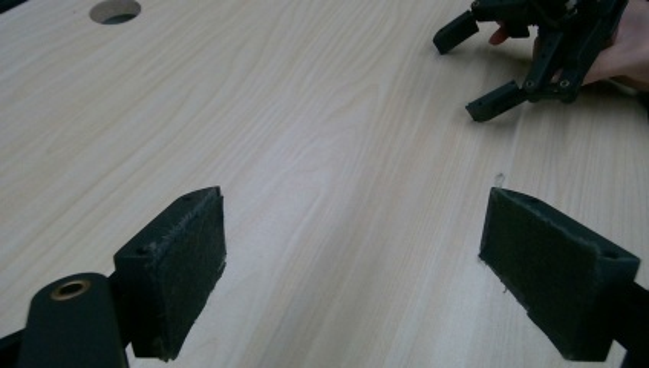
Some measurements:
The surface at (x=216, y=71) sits three hundred three millimetres from the camera.
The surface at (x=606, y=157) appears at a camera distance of two hundred seventy-seven millimetres.
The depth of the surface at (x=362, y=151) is two hundred sixty-three millimetres.
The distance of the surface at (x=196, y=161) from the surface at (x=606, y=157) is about three hundred thirty-four millimetres.
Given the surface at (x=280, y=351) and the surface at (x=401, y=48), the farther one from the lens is the surface at (x=401, y=48).
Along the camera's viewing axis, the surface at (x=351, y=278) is two hundred eight millimetres out.
